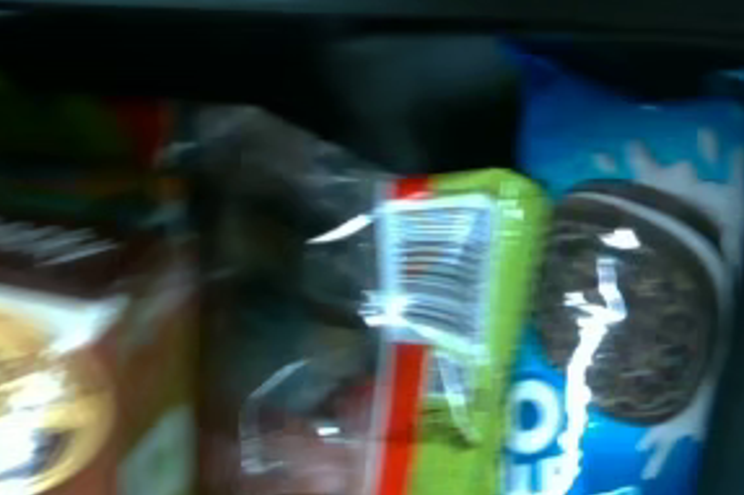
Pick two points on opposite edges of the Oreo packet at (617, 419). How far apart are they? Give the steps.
Actual size: about 3.8 cm
Edge pixels: (505, 410), (704, 427)
Size in the image = sqrt((704 - 505)^2 + (427 - 410)^2) = 200 px
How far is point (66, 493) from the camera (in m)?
0.116
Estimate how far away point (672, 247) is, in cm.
13.9
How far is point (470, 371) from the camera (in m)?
0.176
